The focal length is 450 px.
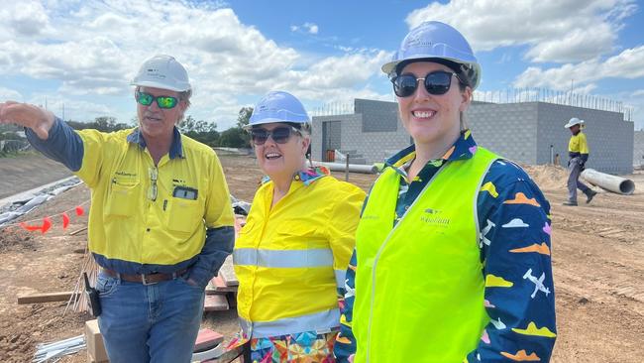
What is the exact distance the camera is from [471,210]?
1.26 m

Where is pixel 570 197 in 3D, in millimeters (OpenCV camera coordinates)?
(7070, 466, 12906)

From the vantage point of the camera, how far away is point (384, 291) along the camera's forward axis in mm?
1432

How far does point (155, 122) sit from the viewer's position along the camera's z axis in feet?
8.09

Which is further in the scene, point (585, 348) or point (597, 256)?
point (597, 256)

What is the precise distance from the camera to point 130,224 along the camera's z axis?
2.39m

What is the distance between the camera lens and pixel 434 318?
1303 mm

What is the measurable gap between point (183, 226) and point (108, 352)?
2.55ft

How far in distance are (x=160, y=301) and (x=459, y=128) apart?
5.82 feet

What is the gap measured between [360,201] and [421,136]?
843mm

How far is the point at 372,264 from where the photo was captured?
1557mm

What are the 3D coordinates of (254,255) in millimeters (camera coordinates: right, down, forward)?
(-350, 381, 2336)

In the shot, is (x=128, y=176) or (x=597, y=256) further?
(x=597, y=256)

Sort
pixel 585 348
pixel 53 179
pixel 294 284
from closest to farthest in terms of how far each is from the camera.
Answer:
pixel 294 284, pixel 585 348, pixel 53 179

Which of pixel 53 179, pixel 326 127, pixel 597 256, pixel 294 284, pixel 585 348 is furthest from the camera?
pixel 326 127

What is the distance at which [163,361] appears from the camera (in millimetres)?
2369

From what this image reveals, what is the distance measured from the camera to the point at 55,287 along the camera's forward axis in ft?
21.6

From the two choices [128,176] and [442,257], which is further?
[128,176]

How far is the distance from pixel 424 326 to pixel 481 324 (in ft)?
0.52

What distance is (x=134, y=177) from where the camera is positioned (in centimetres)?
244

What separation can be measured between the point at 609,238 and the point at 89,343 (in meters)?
9.08

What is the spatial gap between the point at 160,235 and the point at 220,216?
409 millimetres

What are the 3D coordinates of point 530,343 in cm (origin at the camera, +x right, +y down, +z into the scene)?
(53, 41, 115)
